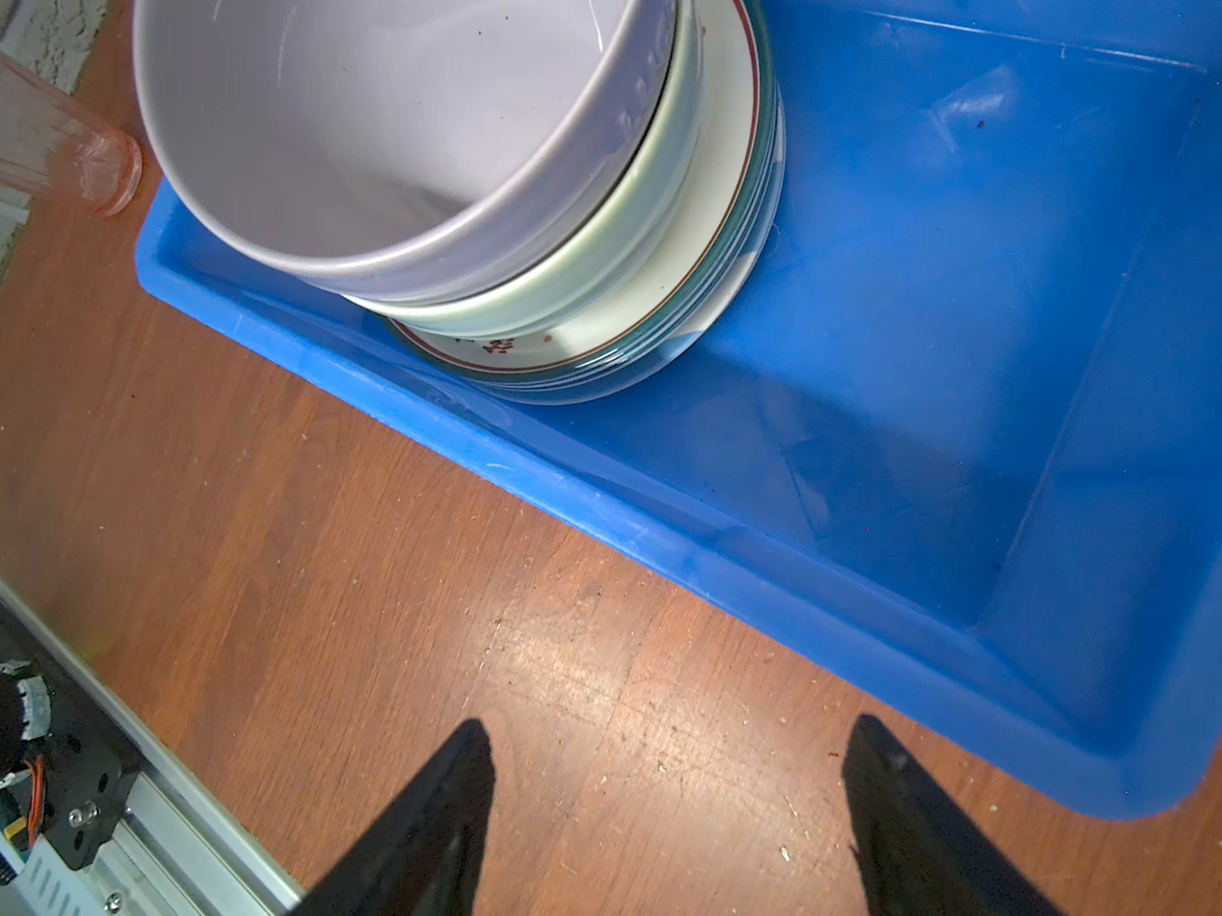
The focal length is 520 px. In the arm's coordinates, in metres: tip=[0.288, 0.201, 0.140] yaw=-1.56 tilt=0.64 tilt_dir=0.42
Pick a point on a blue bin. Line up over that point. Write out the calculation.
Blue bin: at (1079, 322)
Spot straight below the gripper: (749, 612)
Error right in the picture ≈ 0.127 m
Error up in the picture ≈ 0.106 m
Picture right, in the arm's axes = (cos(yaw), sin(yaw)) = (cos(-1.56), sin(-1.56)) = (0.011, -1.000)
Picture up, in the arm's axes = (-sin(yaw), cos(yaw)) = (1.000, 0.011)
Move = error right × picture right + error up × picture up = 0.127 × (0.011, -1.000) + 0.106 × (1.000, 0.011) = (0.107, -0.126) m
Target = tip + move = (0.288, 0.201) + (0.107, -0.126) = (0.395, 0.075) m
Length of the move = √(0.107² + (-0.126)²) = 0.165 m
Lined up to begin with (within 0.02 m)? 0.165 ≥ 0.02, so no
